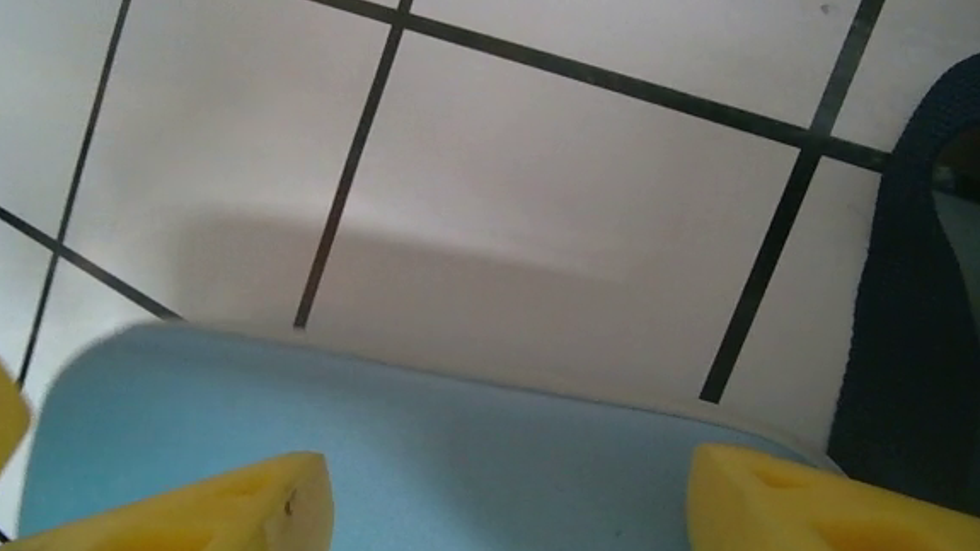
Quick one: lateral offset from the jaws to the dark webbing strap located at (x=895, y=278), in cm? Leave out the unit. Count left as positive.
-6.8
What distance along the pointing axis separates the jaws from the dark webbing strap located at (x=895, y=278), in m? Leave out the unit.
0.034
